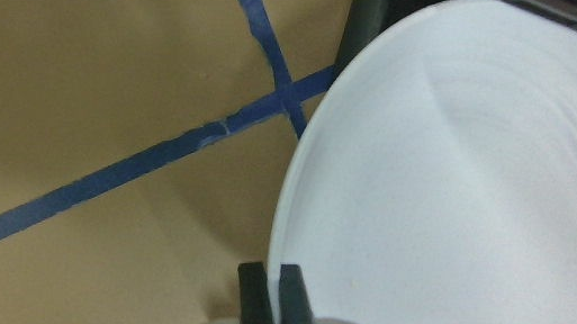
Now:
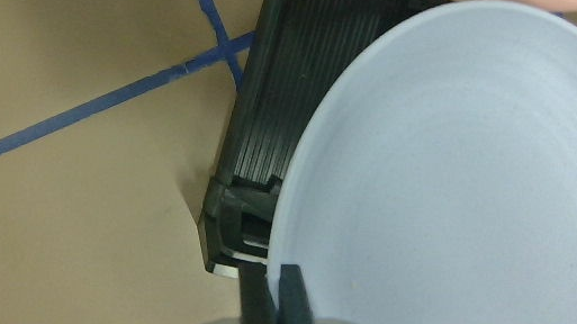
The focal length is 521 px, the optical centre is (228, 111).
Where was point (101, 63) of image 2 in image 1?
[92, 121]
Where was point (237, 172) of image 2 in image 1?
hidden
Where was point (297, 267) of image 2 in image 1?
on the gripper
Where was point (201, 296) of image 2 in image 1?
out of view
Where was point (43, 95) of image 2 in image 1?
out of view
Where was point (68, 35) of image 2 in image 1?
[35, 75]
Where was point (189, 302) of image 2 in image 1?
out of view
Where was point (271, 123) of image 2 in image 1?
hidden
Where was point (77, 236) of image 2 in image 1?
out of view
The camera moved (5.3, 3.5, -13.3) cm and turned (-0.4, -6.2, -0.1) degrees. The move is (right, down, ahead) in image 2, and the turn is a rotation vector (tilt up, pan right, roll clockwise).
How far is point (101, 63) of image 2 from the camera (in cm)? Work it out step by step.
In image 1: (92, 121)
Lens distortion: small
Corrected for the turn = (92, 121) rotated by (0.4, 6.2, 0.1) degrees = (151, 117)
Shift in y = 117 - 63 = 54 px
Pixels from centre = 117 - 111 = 6 px
Depth = (focal length × move down - pixels from centre × move ahead) / shift = (521 × 3.5 - 6 × (-13.3)) / 54 = (1823.5 - (-79.8)) / 54 = 1903.3 / 54 = 35.2 cm
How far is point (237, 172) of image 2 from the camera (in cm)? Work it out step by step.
In image 1: hidden, so can't triangulate
Depth by eye ≈ 34.8 cm
